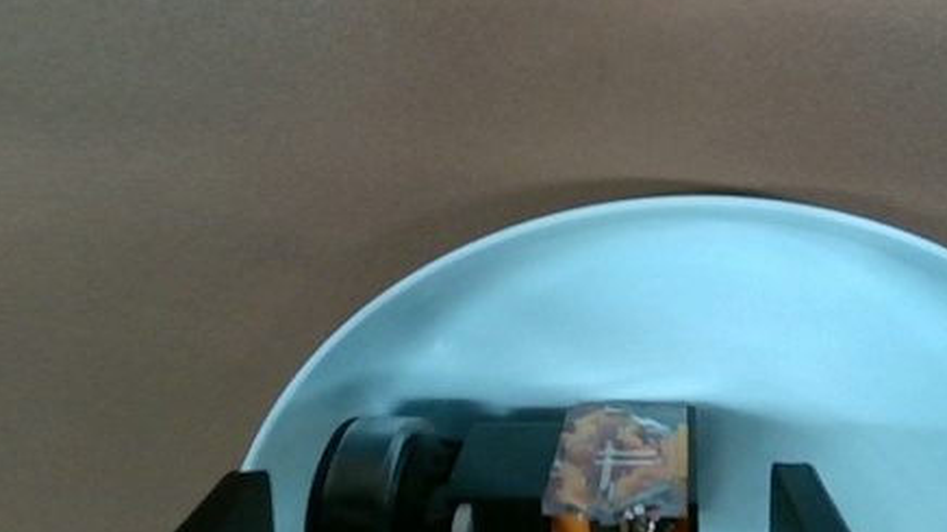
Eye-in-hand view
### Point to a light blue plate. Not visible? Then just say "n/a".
x=922, y=355

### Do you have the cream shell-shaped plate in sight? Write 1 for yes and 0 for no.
0

